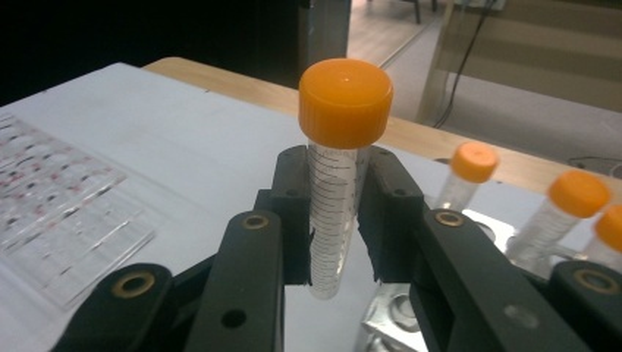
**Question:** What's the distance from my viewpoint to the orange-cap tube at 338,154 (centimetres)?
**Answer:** Approximately 6.9 centimetres

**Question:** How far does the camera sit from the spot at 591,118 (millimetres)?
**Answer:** Approximately 1791 millimetres

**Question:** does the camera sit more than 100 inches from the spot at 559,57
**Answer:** Nope

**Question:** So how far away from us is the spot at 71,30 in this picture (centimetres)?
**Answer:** Approximately 92.7 centimetres

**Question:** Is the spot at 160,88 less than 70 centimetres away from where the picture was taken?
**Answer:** Yep

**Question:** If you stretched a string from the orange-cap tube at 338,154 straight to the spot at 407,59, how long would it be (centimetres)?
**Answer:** Approximately 251.4 centimetres

